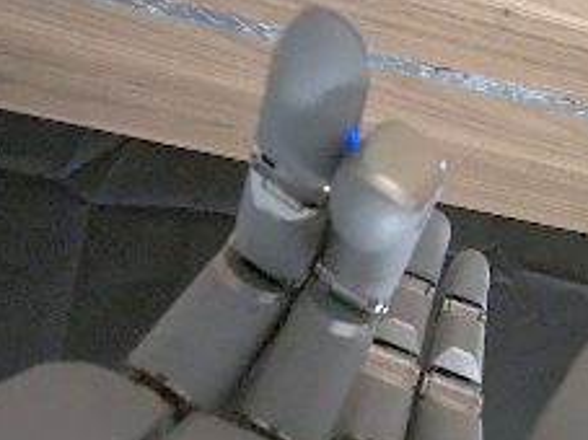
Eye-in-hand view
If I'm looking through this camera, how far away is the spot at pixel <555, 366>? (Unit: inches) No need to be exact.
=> 22 inches
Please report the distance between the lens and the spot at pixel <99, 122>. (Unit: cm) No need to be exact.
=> 56 centimeters
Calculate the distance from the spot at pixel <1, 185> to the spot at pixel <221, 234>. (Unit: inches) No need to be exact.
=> 7 inches
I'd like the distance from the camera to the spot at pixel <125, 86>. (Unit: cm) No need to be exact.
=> 47 centimeters
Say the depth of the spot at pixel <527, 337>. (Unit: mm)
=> 567 millimeters
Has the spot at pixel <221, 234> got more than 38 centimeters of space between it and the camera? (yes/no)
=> yes
